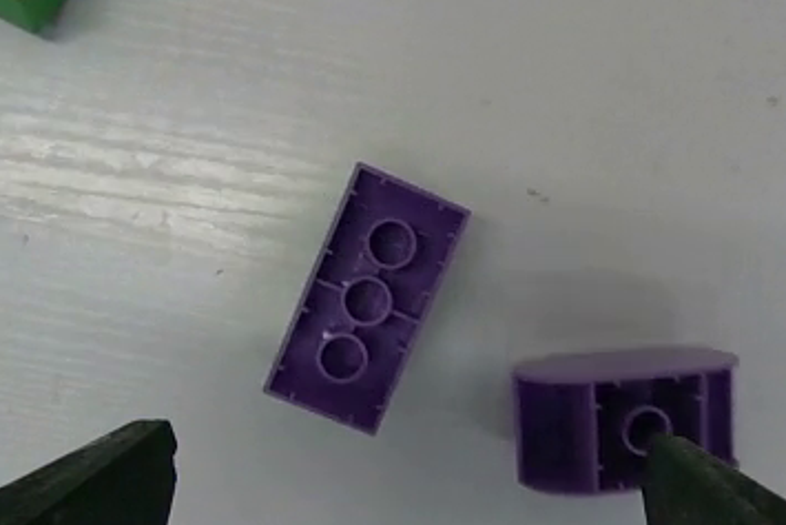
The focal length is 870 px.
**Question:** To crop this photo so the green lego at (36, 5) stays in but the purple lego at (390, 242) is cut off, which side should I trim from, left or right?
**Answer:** right

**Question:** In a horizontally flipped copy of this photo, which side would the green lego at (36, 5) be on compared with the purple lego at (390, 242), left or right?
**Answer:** right

